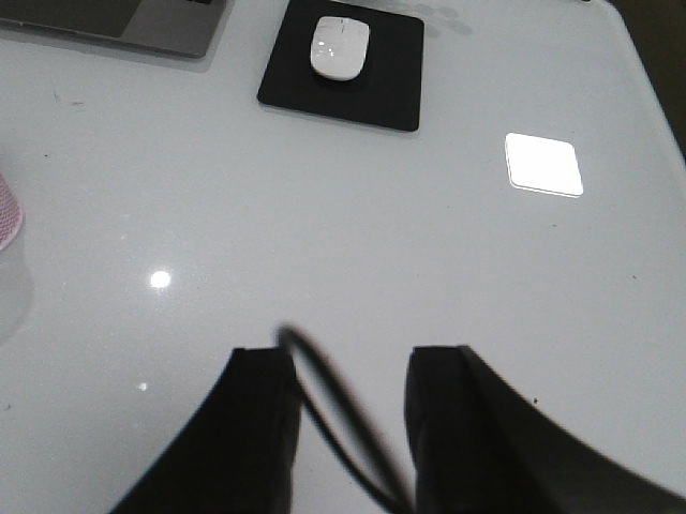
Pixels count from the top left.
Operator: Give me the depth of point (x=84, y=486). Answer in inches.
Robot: 12.1
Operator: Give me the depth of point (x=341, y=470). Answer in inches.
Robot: 13.1
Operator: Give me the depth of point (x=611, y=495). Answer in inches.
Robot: 2.5
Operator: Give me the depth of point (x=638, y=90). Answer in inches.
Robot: 24.8
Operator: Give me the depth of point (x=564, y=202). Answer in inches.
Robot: 19.7
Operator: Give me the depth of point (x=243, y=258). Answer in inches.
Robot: 16.3
